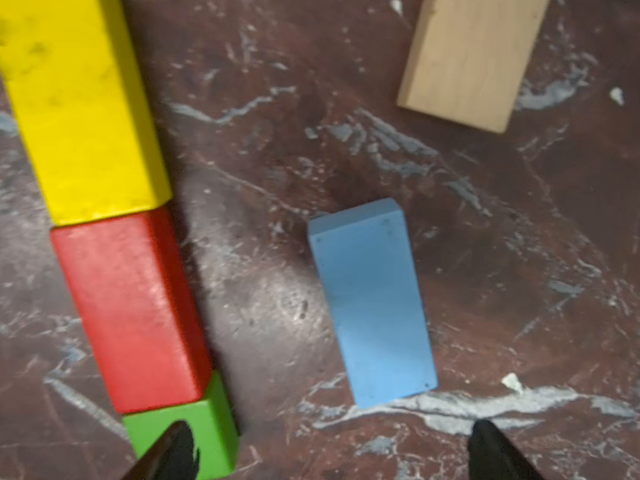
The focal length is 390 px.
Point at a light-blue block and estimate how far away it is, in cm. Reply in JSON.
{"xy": [372, 304], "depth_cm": 12.3}
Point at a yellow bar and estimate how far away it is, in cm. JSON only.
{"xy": [58, 41], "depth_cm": 9.9}
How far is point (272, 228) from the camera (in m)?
0.131
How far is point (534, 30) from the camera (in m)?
0.105
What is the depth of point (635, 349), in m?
0.151
